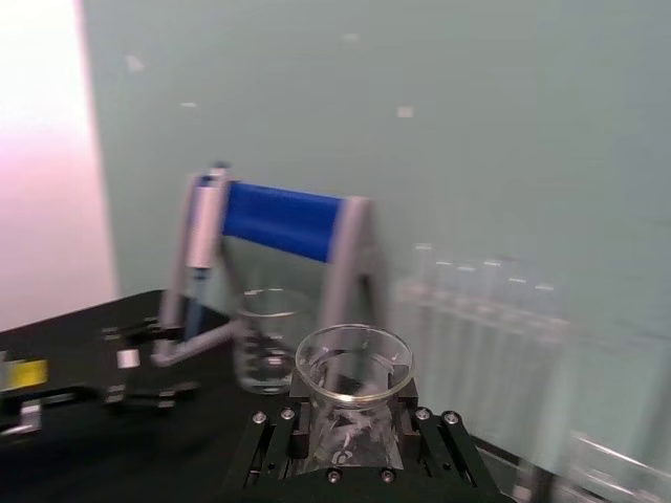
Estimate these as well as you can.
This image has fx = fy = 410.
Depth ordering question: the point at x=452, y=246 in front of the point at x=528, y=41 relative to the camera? No.
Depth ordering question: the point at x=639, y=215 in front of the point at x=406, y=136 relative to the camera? Yes.
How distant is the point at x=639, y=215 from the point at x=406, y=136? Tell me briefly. Estimated: 23.2 cm.
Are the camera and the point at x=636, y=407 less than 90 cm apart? Yes.
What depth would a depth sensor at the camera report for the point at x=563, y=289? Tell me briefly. Estimated at 38.8 cm.
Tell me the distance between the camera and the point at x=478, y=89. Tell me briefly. Estimated at 39.8 cm.
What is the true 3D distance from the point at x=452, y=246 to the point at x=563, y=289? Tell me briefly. Best guess: 11.6 cm.
